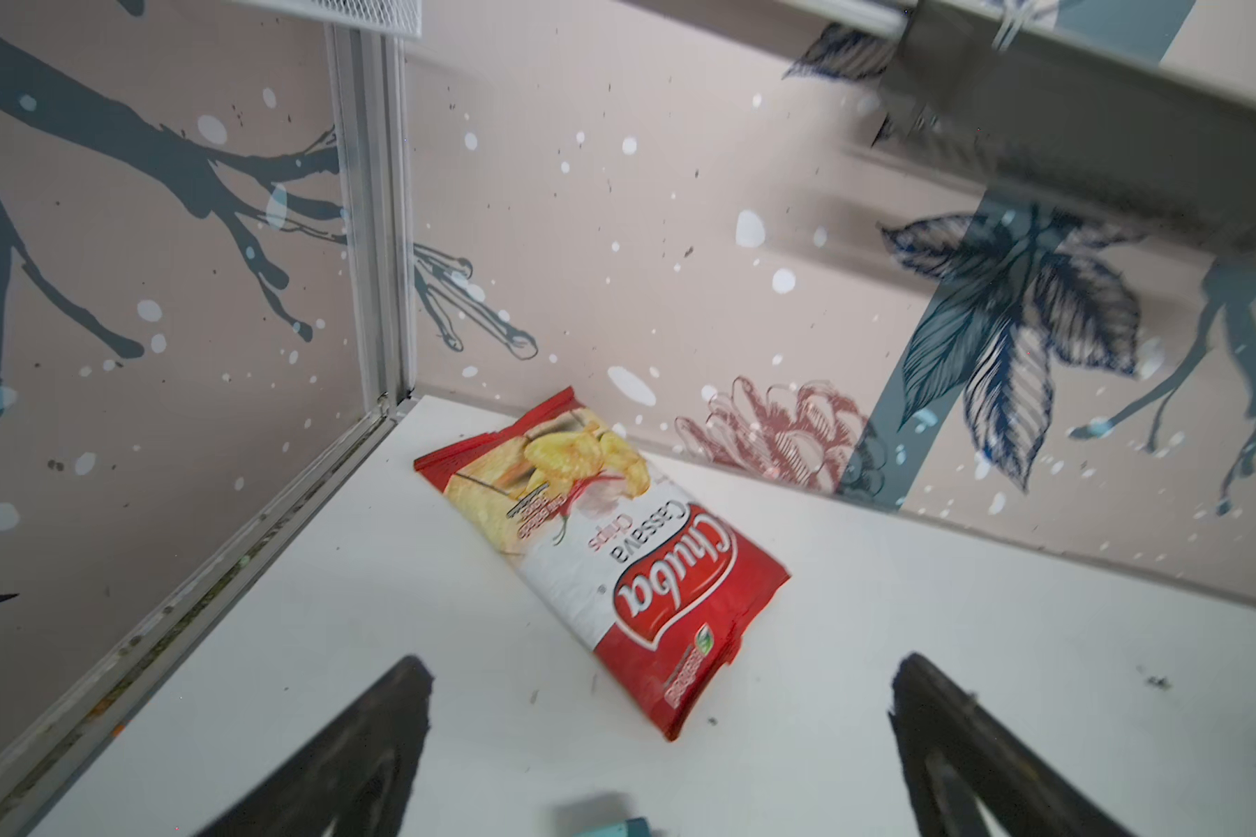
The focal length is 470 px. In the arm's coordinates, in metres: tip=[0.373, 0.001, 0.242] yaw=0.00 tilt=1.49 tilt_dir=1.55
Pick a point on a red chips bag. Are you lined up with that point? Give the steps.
Red chips bag: pixel (608, 549)
Spot straight below the gripper: below the picture
Error right in the picture ≈ 0.009 m
Error up in the picture ≈ 0.201 m
Picture right, in the arm's axes = (cos(yaw), sin(yaw)) = (cos(0.00), sin(0.00)) = (1.000, 0.000)
Picture up, in the arm's axes = (-sin(yaw), cos(yaw)) = (0.000, 1.000)
Move = error right × picture right + error up × picture up = 0.009 × (1.000, 0.000) + 0.201 × (0.000, 1.000) = (0.009, 0.201) m
Target = tip + move = (0.373, 0.001) + (0.009, 0.201) = (0.382, 0.202) m
Length of the move = √(0.009² + 0.201²) = 0.201 m
Lined up (within 0.02 m)? 0.201 ≥ 0.02, so no
